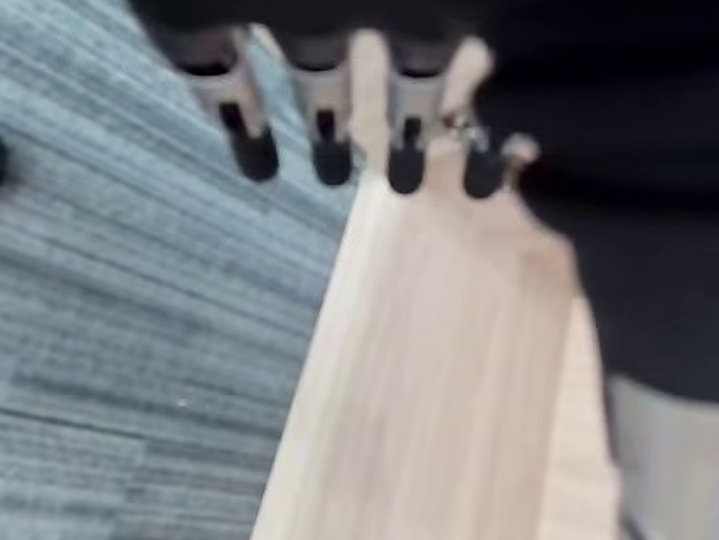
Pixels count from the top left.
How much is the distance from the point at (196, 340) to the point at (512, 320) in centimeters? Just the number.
35.5

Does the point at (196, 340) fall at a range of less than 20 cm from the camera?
no

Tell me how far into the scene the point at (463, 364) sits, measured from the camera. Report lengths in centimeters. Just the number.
54.1

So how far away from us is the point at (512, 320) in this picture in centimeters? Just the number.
59.5

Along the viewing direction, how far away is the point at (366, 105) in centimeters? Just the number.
43.8

